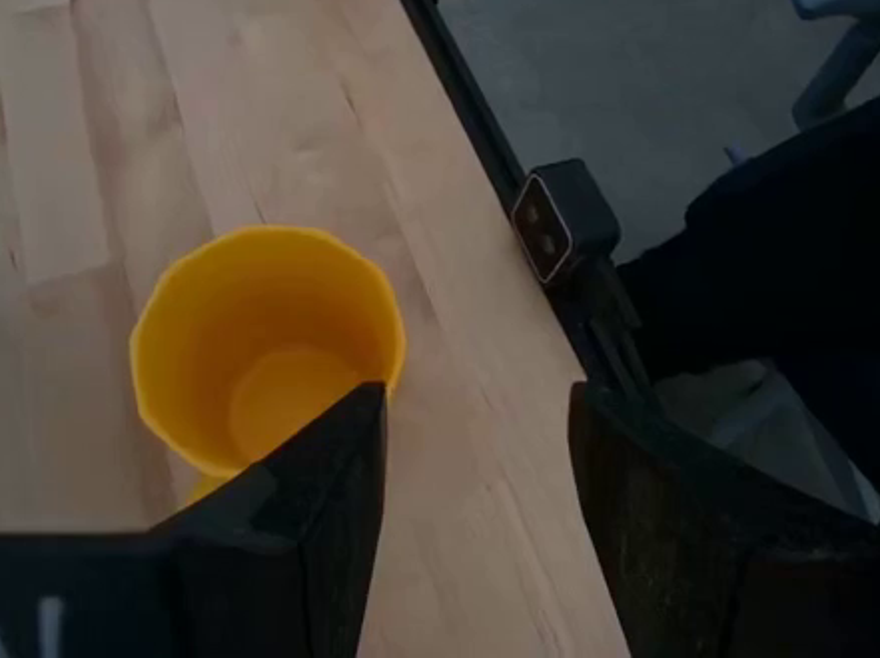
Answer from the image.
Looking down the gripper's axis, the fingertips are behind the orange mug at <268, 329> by 16 cm.
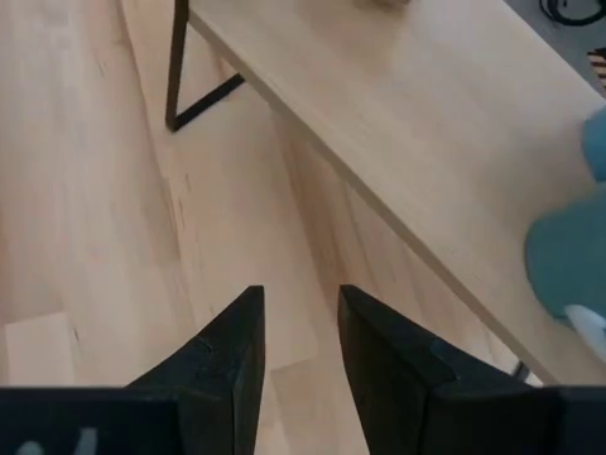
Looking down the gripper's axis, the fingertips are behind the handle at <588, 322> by 8 cm.
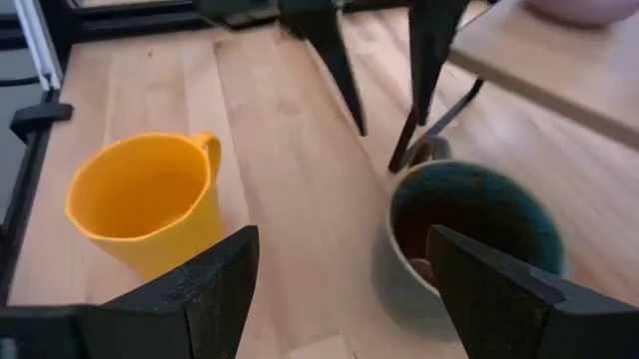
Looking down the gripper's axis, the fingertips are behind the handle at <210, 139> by 16 cm.
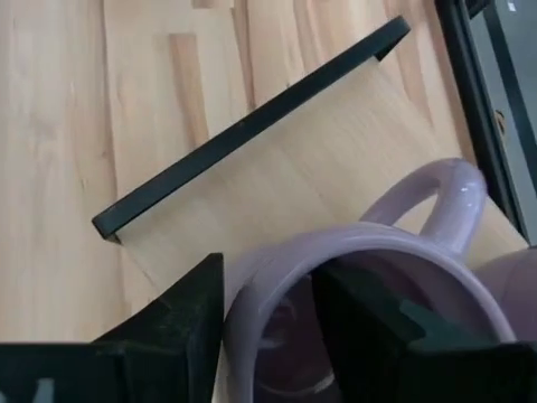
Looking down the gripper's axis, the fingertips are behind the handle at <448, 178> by 2 cm.
